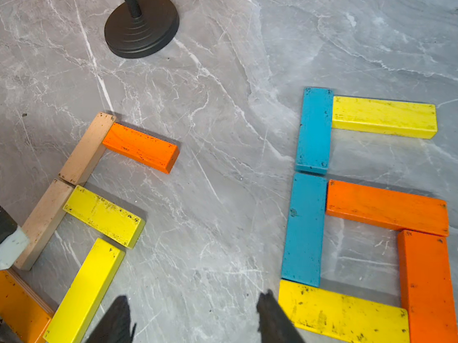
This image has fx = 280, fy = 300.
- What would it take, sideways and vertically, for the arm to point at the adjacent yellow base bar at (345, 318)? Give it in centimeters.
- right by 11.3 cm, then down by 11.3 cm
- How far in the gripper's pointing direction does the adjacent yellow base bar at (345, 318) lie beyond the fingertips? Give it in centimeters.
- 7.5 cm
